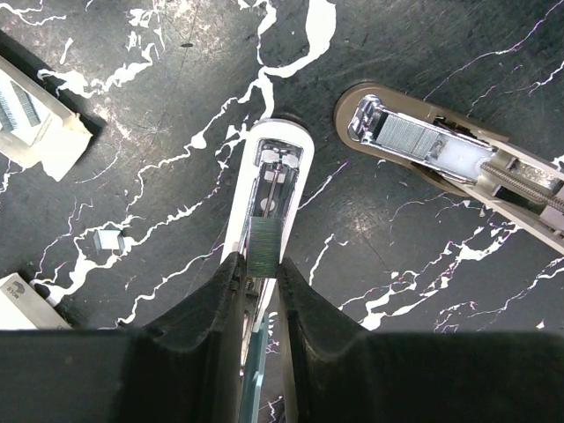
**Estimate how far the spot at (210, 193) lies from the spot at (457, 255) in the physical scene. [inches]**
5.2 in.

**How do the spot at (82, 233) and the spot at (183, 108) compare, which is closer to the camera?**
The spot at (183, 108).

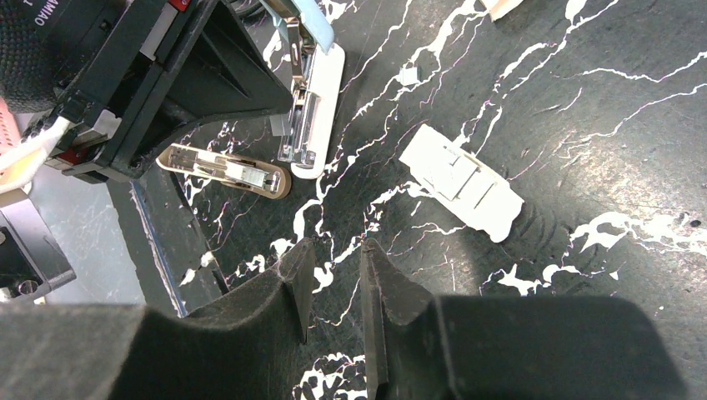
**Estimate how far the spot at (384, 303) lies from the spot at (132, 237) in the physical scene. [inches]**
18.1 in.

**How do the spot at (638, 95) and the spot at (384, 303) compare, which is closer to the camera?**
The spot at (384, 303).

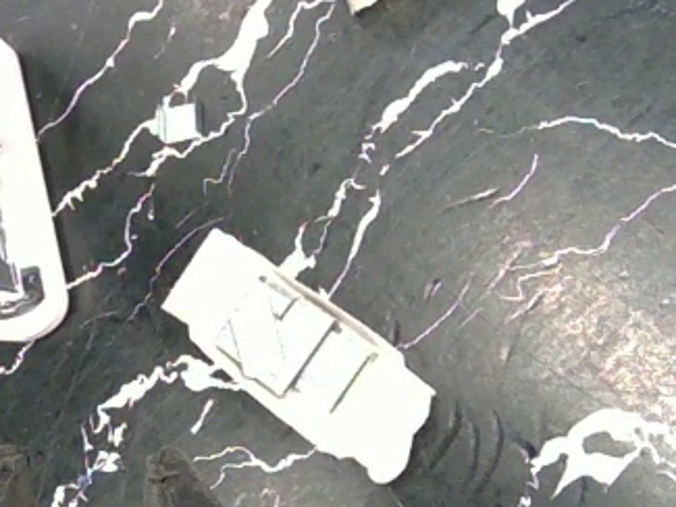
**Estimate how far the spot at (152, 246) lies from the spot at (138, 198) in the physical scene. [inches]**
0.6 in.

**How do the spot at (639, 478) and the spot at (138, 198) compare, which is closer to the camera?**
The spot at (639, 478).

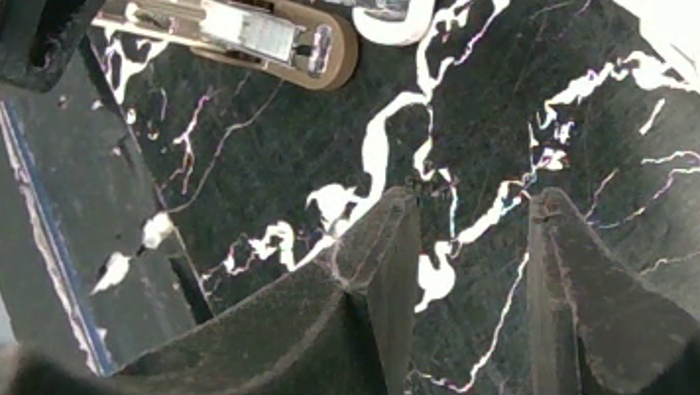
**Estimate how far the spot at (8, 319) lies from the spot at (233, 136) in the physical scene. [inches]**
7.4 in.

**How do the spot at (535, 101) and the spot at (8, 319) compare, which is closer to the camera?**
The spot at (535, 101).

